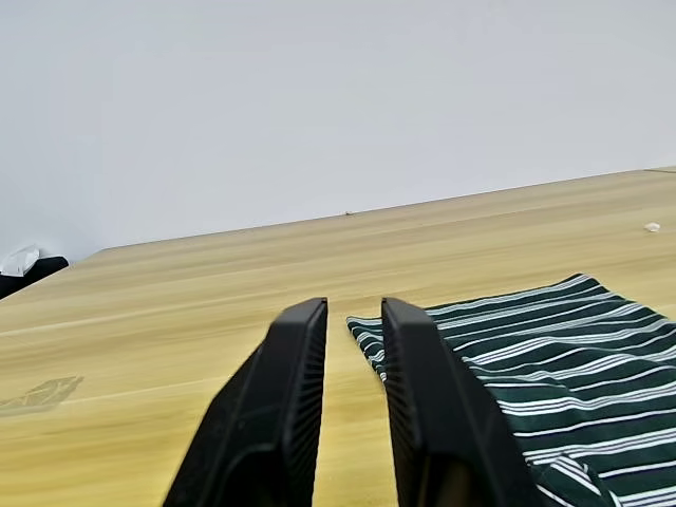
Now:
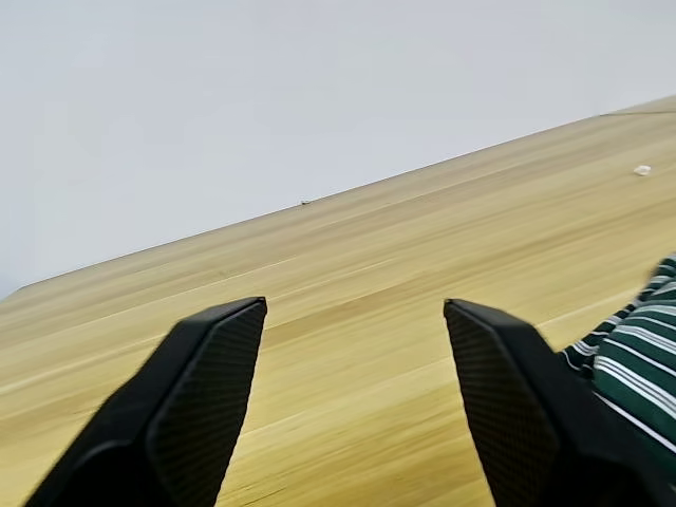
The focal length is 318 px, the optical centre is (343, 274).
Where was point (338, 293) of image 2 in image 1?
[364, 288]
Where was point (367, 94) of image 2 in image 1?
[417, 128]
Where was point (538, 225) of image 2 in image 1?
[544, 260]
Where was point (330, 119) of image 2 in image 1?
[381, 146]
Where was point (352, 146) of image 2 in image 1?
[397, 170]
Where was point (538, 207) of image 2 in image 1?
[549, 246]
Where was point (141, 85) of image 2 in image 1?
[233, 101]
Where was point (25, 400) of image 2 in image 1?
[120, 328]
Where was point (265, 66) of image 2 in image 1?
[335, 96]
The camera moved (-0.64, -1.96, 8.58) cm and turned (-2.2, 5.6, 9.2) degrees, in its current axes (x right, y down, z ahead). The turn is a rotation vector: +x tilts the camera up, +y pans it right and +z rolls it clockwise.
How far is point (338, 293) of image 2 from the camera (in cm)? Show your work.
Match in image 1: (364, 288)
Lens distortion: small
With the camera's turn undone = (364, 288) rotated by (2.2, -5.6, -9.2) degrees = (334, 275)
Parallax in y = 275 - 293 = -18 px
Pixels from centre = 275 - 274 = 1 px
Depth = (focal length · move down - pixels from centre · move ahead) / parallax = (318 · (-1.96) - 1 · 8.58) / (-18) = (-623.28 - 8.58) / (-18) = -631.86 / (-18) = 35.1 cm
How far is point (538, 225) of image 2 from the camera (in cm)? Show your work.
Match in image 1: (544, 260)
Lens distortion: small
With the camera's turn undone = (544, 260) rotated by (2.2, -5.6, -9.2) degrees = (498, 221)
Parallax in x = 498 - 538 = -40 px
Pixels from centre = 498 - 343 = 155 px
Depth = (focal length · move right - pixels from centre · move ahead) / parallax = (318 · (-0.64) - 155 · 8.58) / (-40) = (-203.52 - 1329.9) / (-40) = -1533.42 / (-40) = 38.3 cm
